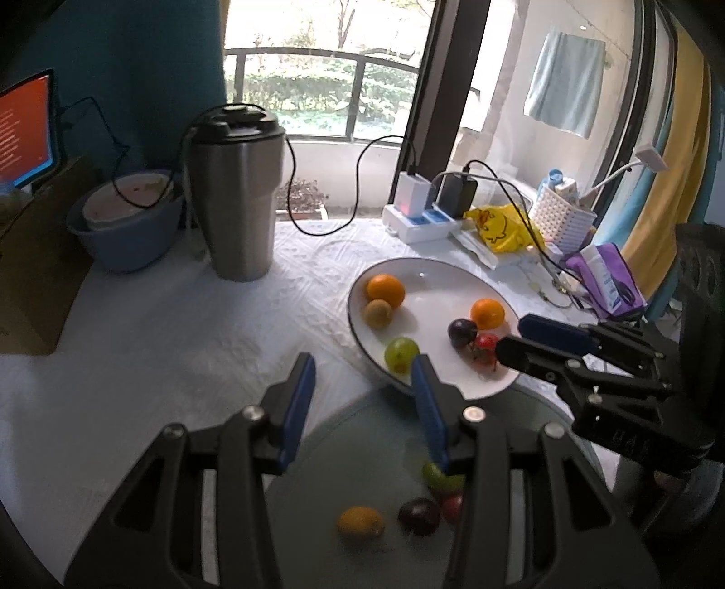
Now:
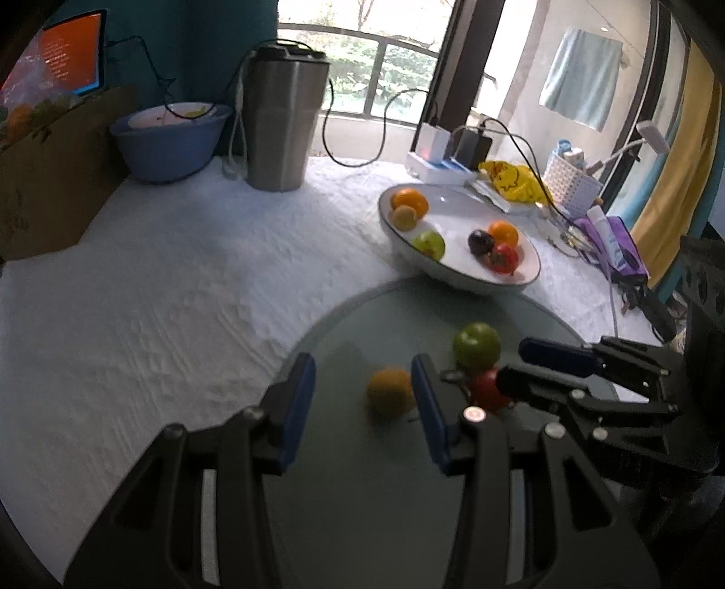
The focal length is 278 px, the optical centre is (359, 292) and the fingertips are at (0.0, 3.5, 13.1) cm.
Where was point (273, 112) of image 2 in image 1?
[225, 202]
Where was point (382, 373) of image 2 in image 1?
[351, 512]
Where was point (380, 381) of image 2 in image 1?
[349, 521]
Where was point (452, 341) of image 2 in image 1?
[423, 468]
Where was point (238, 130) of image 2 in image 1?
[193, 217]
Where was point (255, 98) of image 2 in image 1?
[202, 189]
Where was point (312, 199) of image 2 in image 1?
[280, 289]
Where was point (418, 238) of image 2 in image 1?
[390, 348]
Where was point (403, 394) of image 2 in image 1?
[370, 534]
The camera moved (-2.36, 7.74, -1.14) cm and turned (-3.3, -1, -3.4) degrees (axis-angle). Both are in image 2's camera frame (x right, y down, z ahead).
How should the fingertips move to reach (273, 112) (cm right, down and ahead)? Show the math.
Match in image 1: (225, 202)
Lens distortion: too large to triangulate
Depth by eye ≈ 21.6 cm
Right of the camera ≈ -8.2 cm
Down from the camera ≈ -17.2 cm
From the fingertips = (right, down, depth) - fingertips = (-8.2, -17.2, 21.6) - (0.0, 3.5, 13.1) = (-8.2, -20.7, 8.5) cm
Between the fingers? no
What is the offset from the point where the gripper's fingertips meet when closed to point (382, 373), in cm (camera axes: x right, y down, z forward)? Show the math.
Match in image 1: (351, 512)
Lens distortion: too large to triangulate
Depth by eye ≈ 13.6 cm
Right of the camera ≈ 1.2 cm
Down from the camera ≈ 4.1 cm
From the fingertips = (right, down, depth) - fingertips = (1.2, 4.1, 13.6) - (0.0, 3.5, 13.1) = (1.2, 0.6, 0.5) cm
Between the fingers? yes
